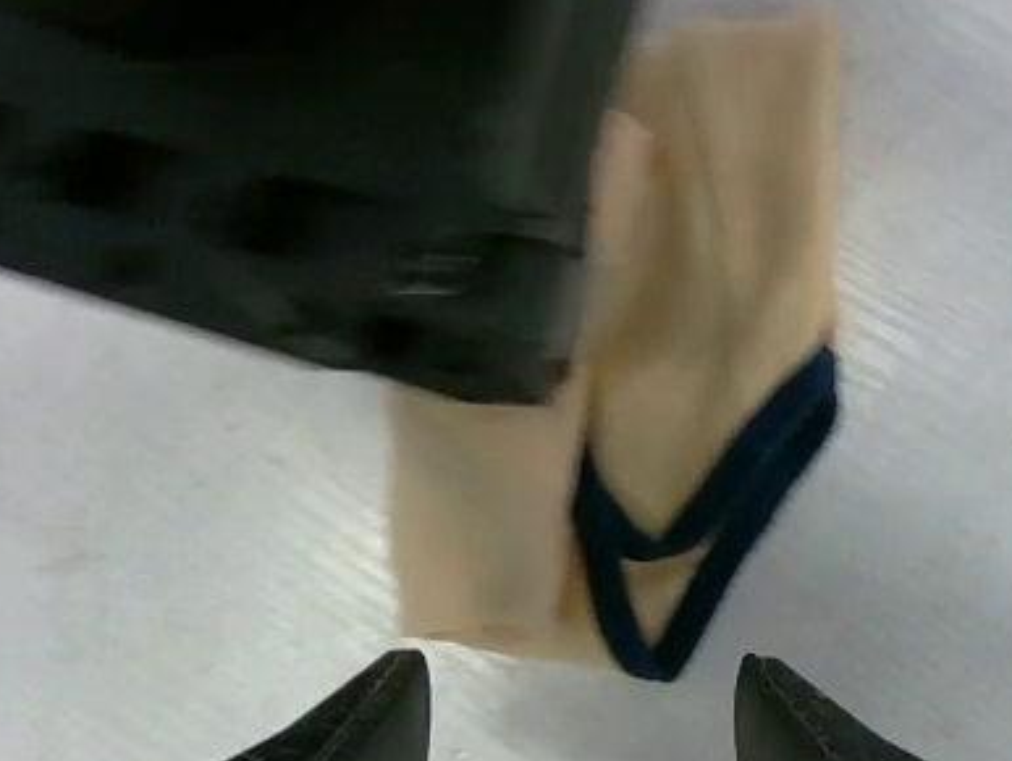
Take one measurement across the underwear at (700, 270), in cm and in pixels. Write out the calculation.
Actual size ~ 12.5 cm
Edge pixels: (465, 645), (838, 52)
Size in the image = sqrt((838 - 465)**2 + (645 - 52)**2) = 701 px
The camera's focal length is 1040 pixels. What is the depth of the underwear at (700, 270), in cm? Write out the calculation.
Distance = focal length * actual size / size in the image = 1040 * 12.5 / 701 = 18.5 cm
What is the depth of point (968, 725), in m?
0.193
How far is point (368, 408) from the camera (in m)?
0.201
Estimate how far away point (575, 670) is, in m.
0.202
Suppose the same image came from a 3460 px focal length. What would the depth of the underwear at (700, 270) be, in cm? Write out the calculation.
Distance = focal length * actual size / size in the image = 3460 * 12.5 / 701 = 61.7 cm
